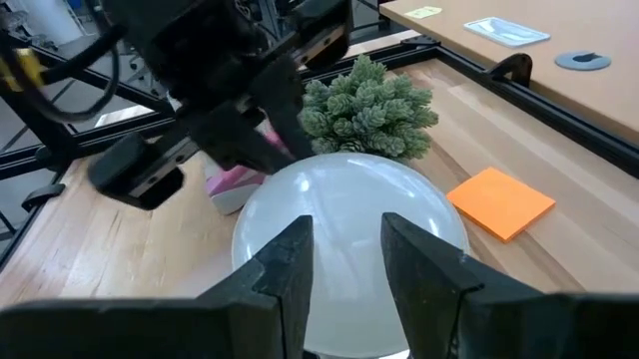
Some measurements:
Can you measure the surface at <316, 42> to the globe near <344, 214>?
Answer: The estimated distance from the globe near <344, 214> to the surface at <316, 42> is 12.3 cm.
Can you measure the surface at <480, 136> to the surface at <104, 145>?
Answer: The estimated distance from the surface at <104, 145> to the surface at <480, 136> is 61.8 cm.
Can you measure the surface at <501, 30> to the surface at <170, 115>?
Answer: The estimated distance from the surface at <170, 115> to the surface at <501, 30> is 68.3 cm.
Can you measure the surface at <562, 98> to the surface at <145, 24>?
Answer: The estimated distance from the surface at <145, 24> to the surface at <562, 98> is 54.0 cm.
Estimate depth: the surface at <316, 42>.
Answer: The picture puts the surface at <316, 42> at a depth of 20.8 cm.
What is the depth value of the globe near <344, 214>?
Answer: The camera is separated from the globe near <344, 214> by 14.1 cm.
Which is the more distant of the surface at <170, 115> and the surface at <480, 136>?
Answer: When the surface at <170, 115> and the surface at <480, 136> are compared by camera distance, the farther is the surface at <170, 115>.
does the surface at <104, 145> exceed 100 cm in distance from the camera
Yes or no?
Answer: no
